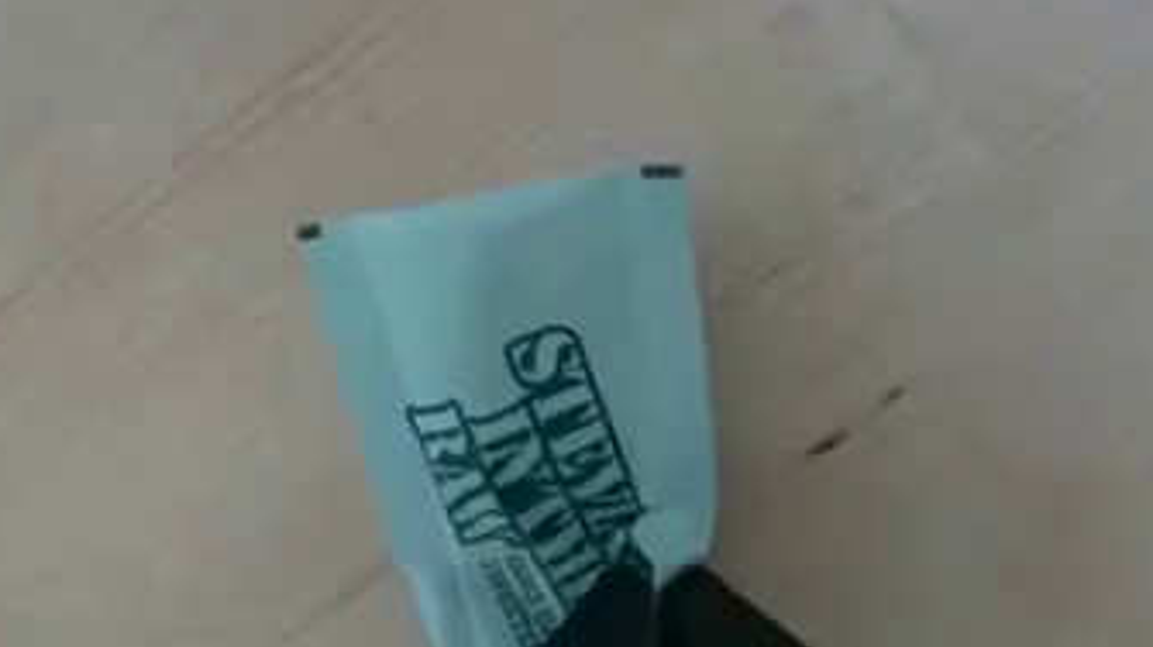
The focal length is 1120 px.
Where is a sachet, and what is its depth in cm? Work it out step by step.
Pixel: (521, 414)
Edge pixels: (374, 480), (709, 421)
Span in the image = sqrt((709 - 374)^2 + (480 - 421)^2) = 340 px
Real span ≈ 3.0 cm
Depth = focal length * real span / span in the image = 1120 * 3.0 / 340 = 9.9 cm
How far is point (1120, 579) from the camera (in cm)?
9.5
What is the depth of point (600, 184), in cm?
9.3
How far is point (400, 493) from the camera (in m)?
0.101
